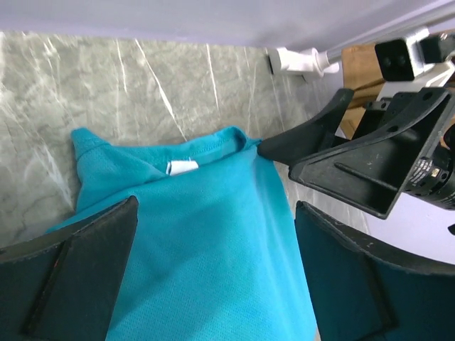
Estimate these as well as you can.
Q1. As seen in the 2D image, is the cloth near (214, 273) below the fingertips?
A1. Yes.

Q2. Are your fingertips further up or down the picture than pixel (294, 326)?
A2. Up.

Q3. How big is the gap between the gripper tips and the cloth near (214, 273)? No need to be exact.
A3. Roughly 6 centimetres.

